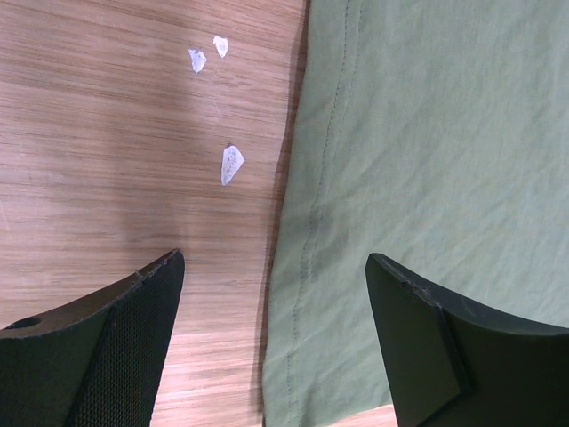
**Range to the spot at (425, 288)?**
10 centimeters

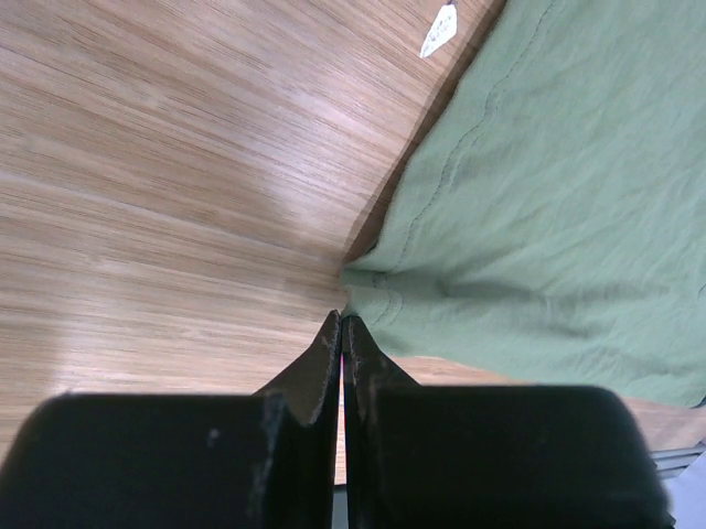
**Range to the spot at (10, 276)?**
12 centimeters

